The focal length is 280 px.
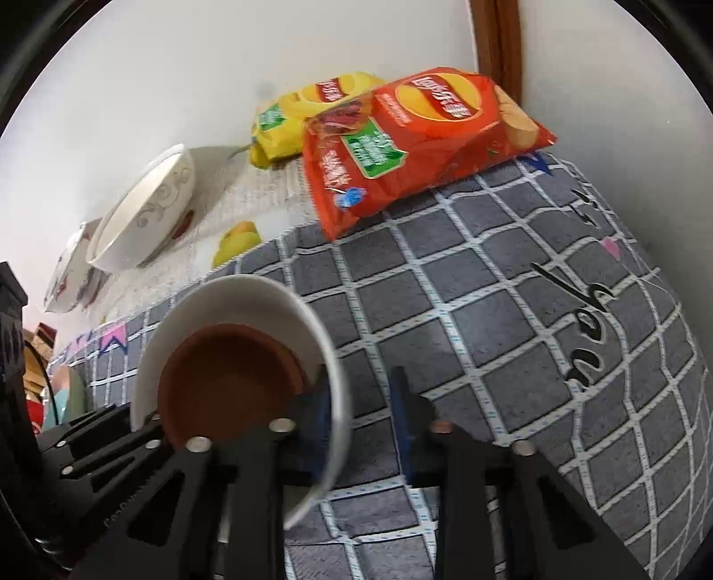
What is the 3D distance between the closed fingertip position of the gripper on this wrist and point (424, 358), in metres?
0.033

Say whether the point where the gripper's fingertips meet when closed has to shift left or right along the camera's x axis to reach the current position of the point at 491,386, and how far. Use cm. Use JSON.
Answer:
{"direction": "right", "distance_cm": 5.9}

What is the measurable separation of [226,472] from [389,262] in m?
0.147

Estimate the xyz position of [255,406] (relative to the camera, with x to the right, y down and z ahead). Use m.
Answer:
(-0.049, 0.047, 0.115)

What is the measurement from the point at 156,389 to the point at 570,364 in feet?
0.713

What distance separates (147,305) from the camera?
0.719 ft

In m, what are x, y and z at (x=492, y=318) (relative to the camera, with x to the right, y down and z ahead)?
(0.069, 0.007, 0.135)

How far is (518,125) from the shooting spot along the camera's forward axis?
15.1 centimetres

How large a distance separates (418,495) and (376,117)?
0.737 ft

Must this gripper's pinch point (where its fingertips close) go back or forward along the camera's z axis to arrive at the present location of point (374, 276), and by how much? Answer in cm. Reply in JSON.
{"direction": "forward", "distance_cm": 4.1}

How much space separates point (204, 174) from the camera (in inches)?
12.79

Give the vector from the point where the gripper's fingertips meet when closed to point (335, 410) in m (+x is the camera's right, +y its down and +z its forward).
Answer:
(-0.010, -0.001, -0.042)

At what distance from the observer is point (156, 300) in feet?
0.715

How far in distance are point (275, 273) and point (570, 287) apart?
193mm

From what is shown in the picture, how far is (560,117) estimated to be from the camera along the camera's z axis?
235 millimetres

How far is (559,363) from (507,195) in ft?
0.437

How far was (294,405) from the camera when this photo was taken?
0.088 m

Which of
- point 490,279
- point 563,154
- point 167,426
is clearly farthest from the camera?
point 563,154

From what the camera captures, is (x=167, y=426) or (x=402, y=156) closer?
(x=167, y=426)

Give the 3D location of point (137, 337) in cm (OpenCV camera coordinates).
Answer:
(-22.6, 3.3, 20.6)

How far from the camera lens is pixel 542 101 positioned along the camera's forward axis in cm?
24.9

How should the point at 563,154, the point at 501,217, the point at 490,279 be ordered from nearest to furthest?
the point at 490,279, the point at 501,217, the point at 563,154

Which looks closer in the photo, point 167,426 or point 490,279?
point 167,426

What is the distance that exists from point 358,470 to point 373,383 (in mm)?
46

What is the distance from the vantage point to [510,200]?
0.174 meters

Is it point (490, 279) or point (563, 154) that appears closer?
point (490, 279)

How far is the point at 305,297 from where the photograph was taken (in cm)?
17.4
